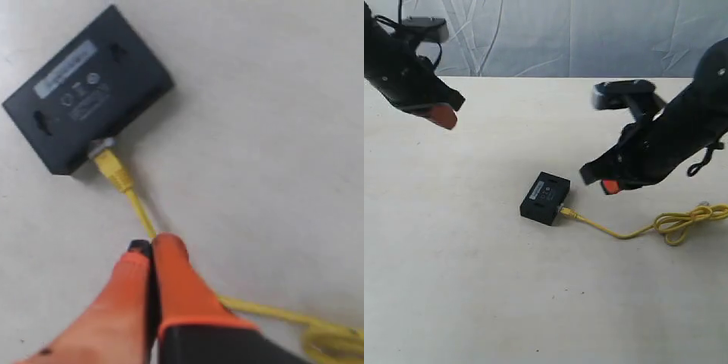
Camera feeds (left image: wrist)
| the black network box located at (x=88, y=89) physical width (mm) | 55 |
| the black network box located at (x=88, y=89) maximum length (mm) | 84 |
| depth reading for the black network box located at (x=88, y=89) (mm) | 203 |
